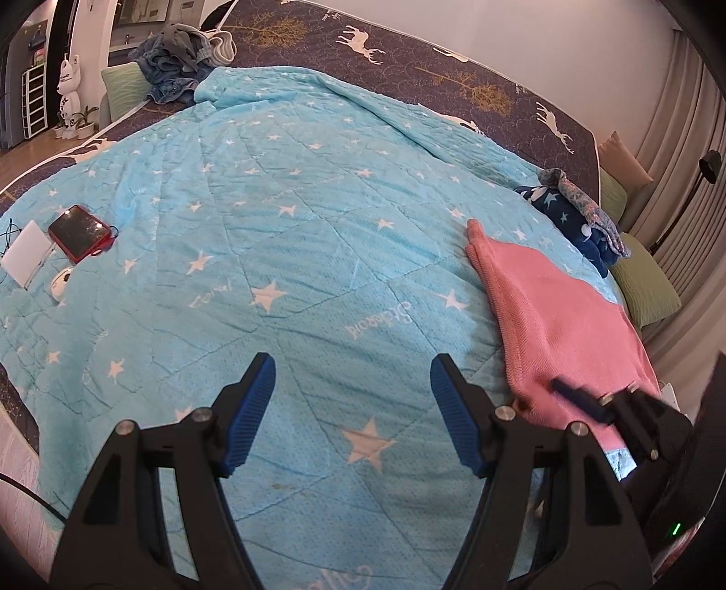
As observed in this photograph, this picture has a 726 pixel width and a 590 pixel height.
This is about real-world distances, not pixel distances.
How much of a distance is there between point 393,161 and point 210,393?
0.42 m

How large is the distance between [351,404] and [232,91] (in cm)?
85.9

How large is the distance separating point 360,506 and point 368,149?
1.608 feet

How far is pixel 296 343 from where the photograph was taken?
172 mm

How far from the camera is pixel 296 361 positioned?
6.42 inches

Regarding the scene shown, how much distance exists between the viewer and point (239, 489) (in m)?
0.11

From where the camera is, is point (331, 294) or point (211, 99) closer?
point (331, 294)

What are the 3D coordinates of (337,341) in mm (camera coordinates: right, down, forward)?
(-16, 30, 176)

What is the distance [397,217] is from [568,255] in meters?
0.37

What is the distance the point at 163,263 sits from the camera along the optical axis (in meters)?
0.23

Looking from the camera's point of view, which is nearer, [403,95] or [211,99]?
[211,99]

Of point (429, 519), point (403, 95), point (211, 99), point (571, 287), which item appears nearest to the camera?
point (429, 519)

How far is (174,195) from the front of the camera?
1.025ft

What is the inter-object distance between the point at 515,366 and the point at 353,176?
0.29 m

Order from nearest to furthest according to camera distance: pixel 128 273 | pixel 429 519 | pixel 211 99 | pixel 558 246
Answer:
pixel 429 519, pixel 128 273, pixel 558 246, pixel 211 99

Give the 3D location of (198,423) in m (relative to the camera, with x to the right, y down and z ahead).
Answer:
(-0.049, 0.039, 0.067)

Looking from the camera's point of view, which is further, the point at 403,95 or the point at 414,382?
the point at 403,95

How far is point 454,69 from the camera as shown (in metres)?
0.83

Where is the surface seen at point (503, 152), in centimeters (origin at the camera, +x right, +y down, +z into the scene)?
(48.4, -48.2, 79.1)

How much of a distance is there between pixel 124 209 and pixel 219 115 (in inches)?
15.07

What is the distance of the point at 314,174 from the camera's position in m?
0.34

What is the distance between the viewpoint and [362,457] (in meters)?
0.13

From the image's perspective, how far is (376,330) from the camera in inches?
7.37
